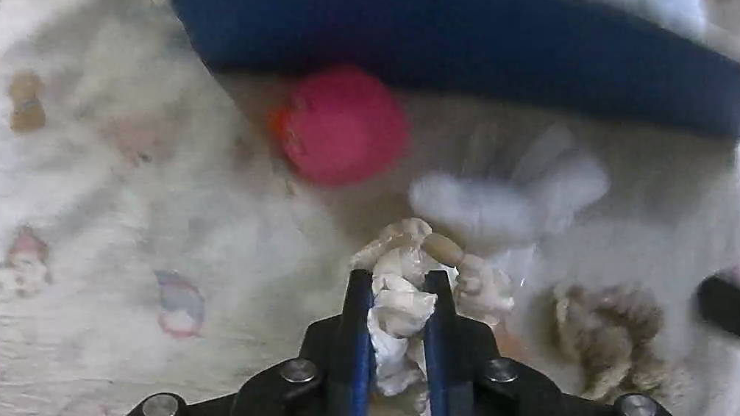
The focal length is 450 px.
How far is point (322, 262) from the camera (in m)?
0.168
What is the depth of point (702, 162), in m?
0.240
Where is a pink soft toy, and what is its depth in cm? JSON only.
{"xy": [343, 129], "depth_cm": 15.1}
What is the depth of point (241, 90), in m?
0.176
